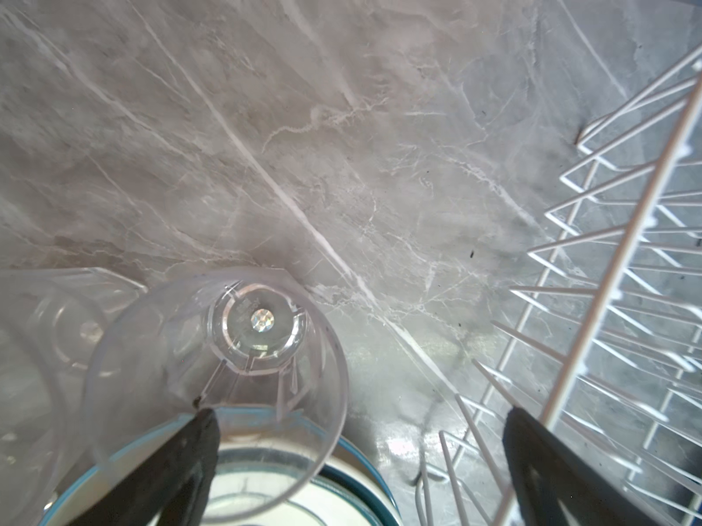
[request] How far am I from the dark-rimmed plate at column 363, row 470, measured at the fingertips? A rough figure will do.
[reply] Approx. 9 cm.
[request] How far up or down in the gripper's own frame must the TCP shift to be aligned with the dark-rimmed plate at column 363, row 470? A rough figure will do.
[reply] Down by 8 cm.
